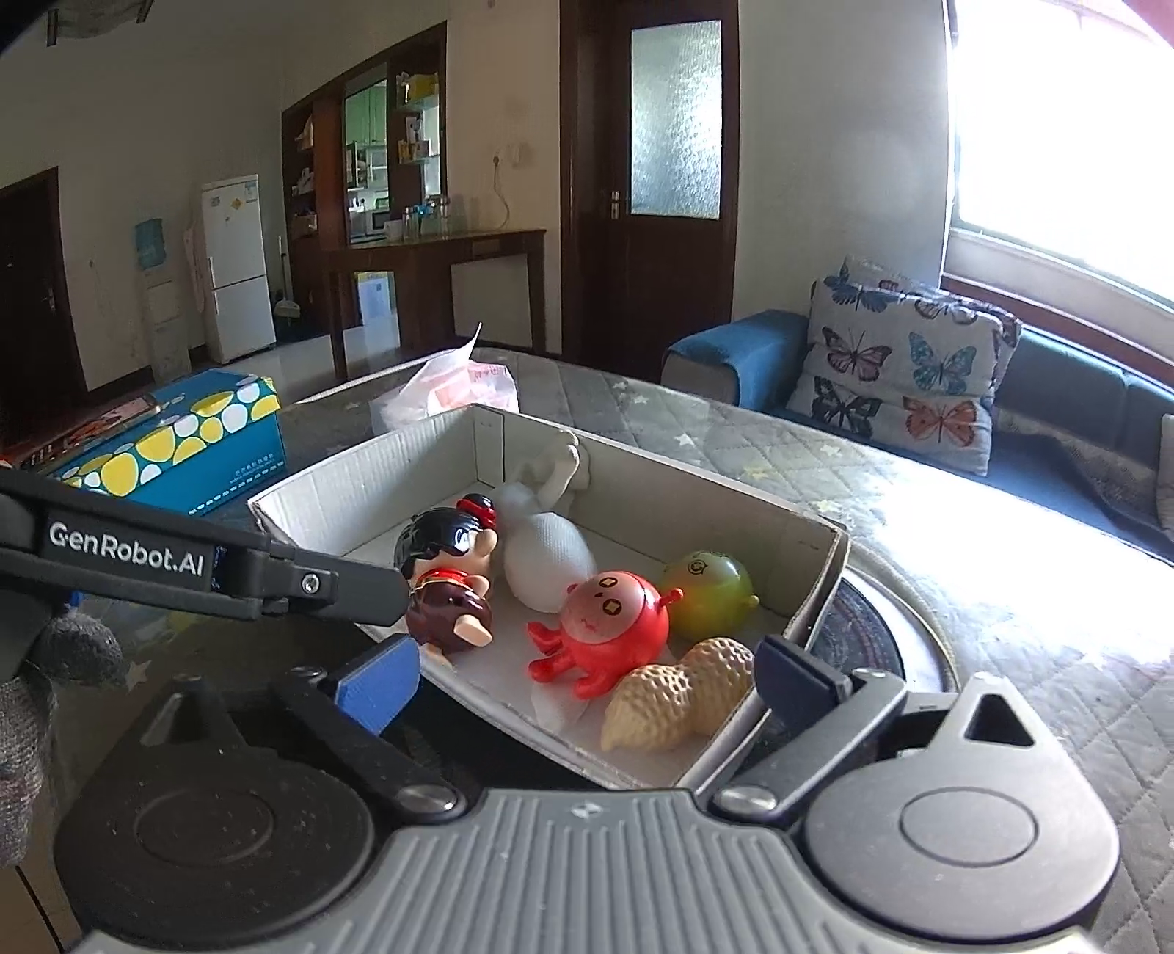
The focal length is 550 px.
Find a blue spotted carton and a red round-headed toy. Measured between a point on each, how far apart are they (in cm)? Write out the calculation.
Blue spotted carton: pixel (213, 442), depth: about 38.6 cm
Red round-headed toy: pixel (613, 621), depth: about 22.4 cm
Difference across the image: about 34.5 cm
Depth difference = 38.6 - 22.4 = 16.2 cm
Total distance = sqrt(difference across the image^2 + depth difference^2) = sqrt(34.5^2 + 16.2^2) = 38.1 cm
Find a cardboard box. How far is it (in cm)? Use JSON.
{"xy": [646, 511], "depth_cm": 33.7}
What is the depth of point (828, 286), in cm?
145.3
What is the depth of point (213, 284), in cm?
312.0
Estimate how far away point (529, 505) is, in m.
0.319
